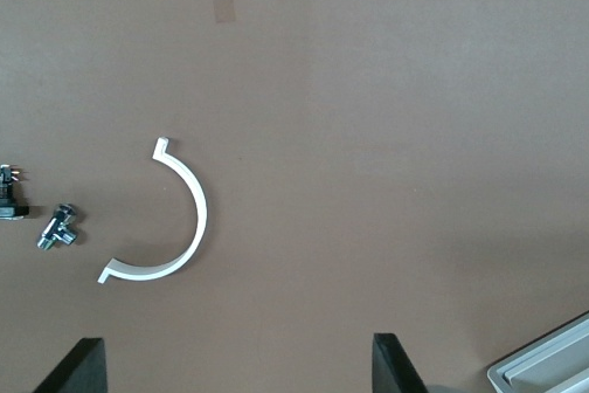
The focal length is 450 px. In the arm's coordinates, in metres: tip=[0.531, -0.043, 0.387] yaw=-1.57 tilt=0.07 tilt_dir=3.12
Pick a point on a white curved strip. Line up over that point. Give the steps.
White curved strip: at (127, 271)
Spot straight below the gripper: (262, 175)
Gap right in the image ≈ -0.170 m
Gap up in the image ≈ -0.116 m
Image right, in the arm's axes = (cos(yaw), sin(yaw)) = (cos(-1.57), sin(-1.57)) = (0.001, -1.000)
Image up, in the arm's axes = (-sin(yaw), cos(yaw)) = (1.000, 0.001)
Move = gap right × image right + gap up × image up = -0.170 × (0.001, -1.000) + (-0.116) × (1.000, 0.001) = (-0.116, 0.170) m
Goal = tip + move = (0.531, -0.043) + (-0.116, 0.170) = (0.415, 0.127) m
Distance to move = √((-0.116)² + 0.170²) = 0.206 m
Lined up to begin with (within 0.02 m)? 0.206 ≥ 0.02, so no
